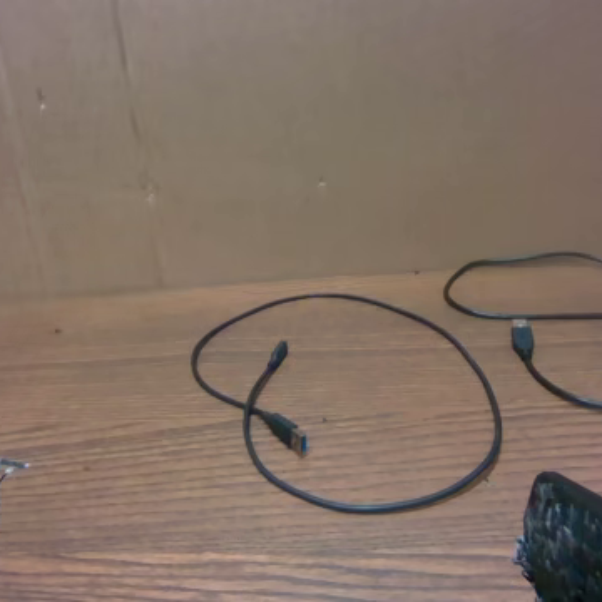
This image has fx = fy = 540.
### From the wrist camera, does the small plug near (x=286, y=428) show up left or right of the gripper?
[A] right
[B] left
A

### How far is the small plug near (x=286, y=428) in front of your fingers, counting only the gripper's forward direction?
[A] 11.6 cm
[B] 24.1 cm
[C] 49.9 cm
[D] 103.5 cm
B

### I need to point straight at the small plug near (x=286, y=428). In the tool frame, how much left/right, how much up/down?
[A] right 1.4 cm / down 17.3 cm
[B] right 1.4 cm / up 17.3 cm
A

